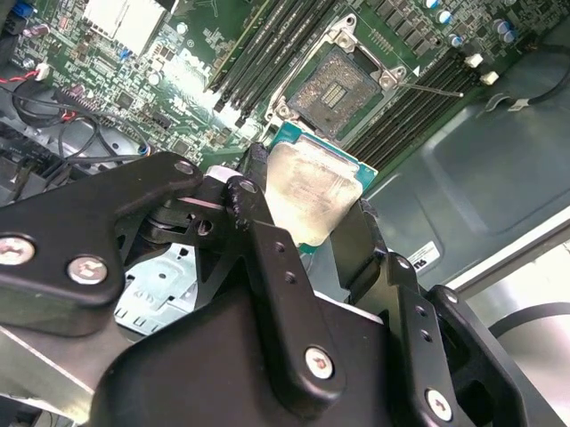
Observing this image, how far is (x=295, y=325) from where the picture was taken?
6.7 centimetres

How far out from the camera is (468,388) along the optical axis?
0.095 meters

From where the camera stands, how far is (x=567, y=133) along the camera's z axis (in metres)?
0.207

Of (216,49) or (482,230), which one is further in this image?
(216,49)

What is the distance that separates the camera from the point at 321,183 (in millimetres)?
149

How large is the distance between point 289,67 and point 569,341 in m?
0.334

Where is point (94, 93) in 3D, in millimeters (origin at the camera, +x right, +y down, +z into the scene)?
(-156, -98, 290)

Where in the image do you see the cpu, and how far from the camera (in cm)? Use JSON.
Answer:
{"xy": [307, 190], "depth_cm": 14.9}

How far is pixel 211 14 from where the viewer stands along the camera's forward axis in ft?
0.837

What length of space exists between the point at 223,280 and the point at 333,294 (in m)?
0.208

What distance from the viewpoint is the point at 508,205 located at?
211 millimetres

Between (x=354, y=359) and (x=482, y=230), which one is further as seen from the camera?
(x=482, y=230)

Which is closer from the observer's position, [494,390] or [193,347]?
[193,347]

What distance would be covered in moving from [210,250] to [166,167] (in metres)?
0.031

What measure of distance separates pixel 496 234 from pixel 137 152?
29.2 cm

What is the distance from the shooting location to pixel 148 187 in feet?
0.290

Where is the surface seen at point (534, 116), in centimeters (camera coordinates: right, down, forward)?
(16.8, -6.4, 23.3)

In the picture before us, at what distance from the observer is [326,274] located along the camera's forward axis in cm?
32.4
